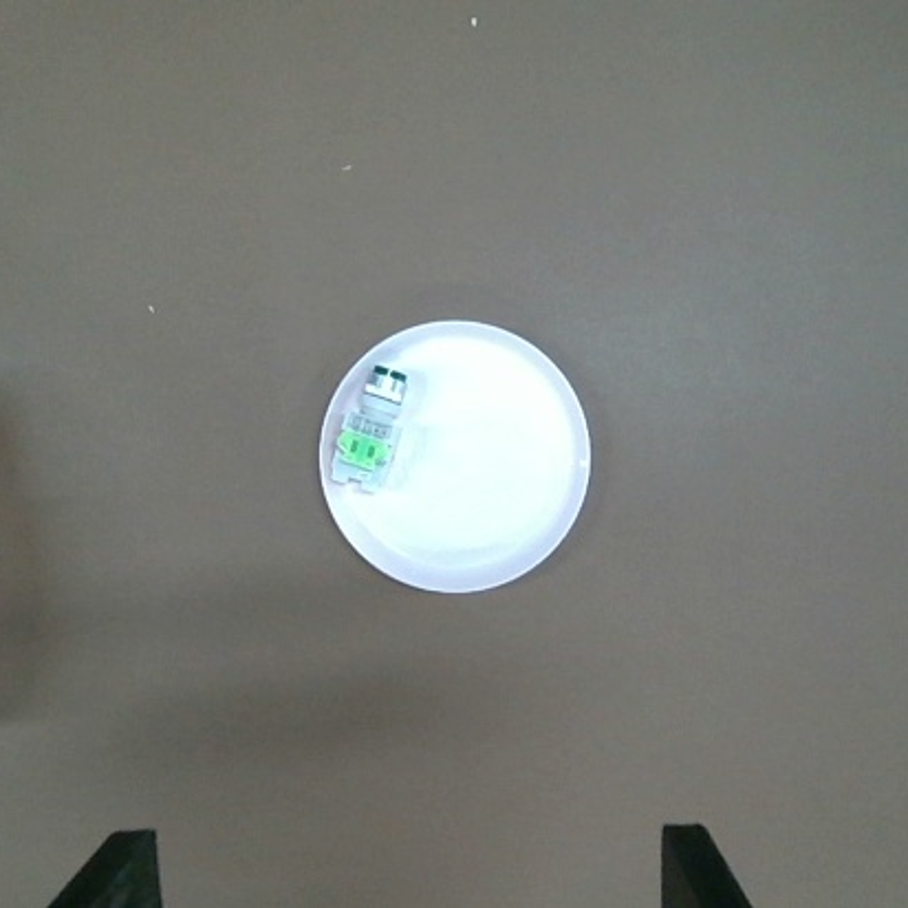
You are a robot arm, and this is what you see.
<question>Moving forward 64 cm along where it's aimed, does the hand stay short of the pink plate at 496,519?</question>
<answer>no</answer>
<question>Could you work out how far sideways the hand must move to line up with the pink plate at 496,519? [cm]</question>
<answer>right: 3.5 cm</answer>
